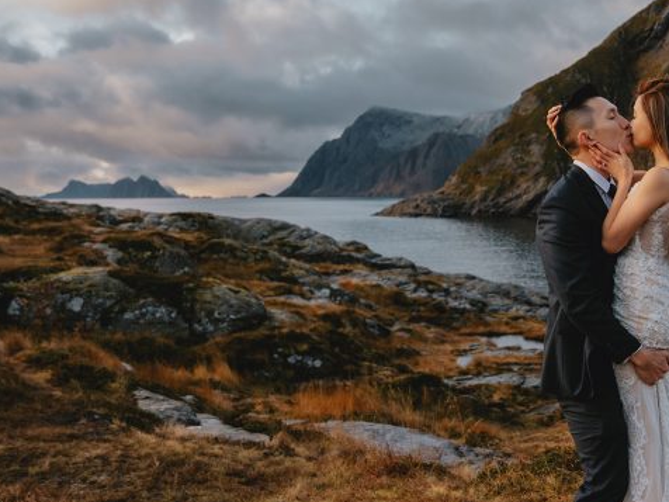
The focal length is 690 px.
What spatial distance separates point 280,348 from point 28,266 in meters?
9.67

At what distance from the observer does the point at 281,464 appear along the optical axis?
1226 centimetres

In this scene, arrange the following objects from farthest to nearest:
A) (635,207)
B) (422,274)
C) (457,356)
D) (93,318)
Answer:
(422,274), (457,356), (93,318), (635,207)

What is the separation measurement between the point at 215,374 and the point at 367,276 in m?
33.3

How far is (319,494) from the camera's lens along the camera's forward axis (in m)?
10.9

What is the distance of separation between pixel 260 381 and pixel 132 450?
29.1ft

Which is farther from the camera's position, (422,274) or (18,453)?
(422,274)

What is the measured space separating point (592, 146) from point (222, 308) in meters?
20.8

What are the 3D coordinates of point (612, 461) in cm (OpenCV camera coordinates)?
(215, 165, 515)

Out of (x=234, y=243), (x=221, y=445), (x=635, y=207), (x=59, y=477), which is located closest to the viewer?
(x=635, y=207)

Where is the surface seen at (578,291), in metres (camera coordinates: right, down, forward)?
(1.79, 0.31, 4.86)

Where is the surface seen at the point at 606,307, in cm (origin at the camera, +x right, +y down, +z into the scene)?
(199, 42, 483)

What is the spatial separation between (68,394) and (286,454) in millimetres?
4898

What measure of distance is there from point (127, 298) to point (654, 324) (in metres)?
21.5

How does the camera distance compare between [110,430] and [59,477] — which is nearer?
[59,477]

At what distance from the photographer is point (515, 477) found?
10665mm

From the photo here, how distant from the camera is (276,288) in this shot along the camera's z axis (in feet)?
125

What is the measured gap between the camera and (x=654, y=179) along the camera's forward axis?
15.1 ft

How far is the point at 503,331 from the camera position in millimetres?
35733

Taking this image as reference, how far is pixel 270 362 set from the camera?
22.2 meters

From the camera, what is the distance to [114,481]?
11.2 m

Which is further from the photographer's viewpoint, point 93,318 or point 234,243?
point 234,243

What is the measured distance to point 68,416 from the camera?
13858mm
